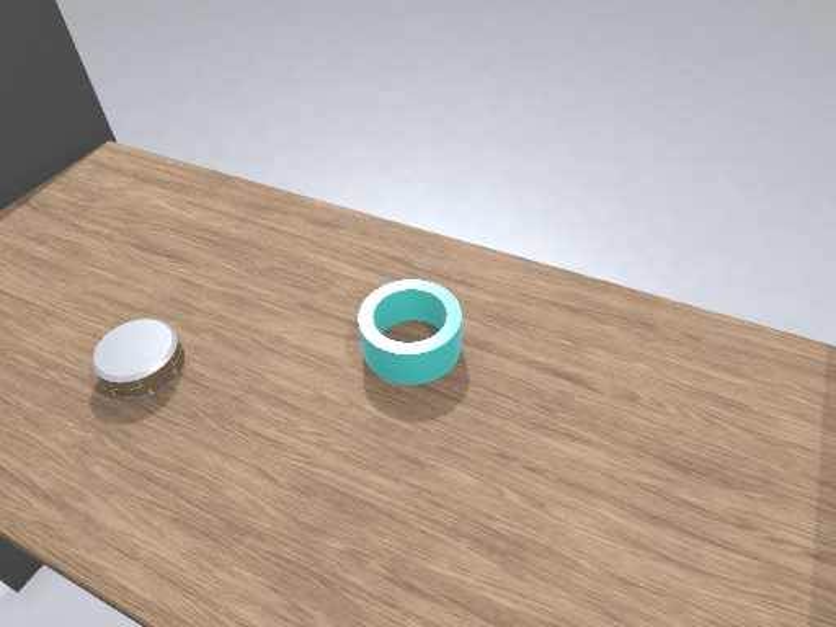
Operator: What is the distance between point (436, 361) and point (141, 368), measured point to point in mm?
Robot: 292
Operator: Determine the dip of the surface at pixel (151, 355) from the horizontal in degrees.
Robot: 1
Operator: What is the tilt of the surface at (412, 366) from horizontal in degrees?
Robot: 90
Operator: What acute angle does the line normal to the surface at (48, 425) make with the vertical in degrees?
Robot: 0
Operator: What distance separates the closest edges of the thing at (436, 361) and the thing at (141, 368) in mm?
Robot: 188
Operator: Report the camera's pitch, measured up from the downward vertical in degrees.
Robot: 44
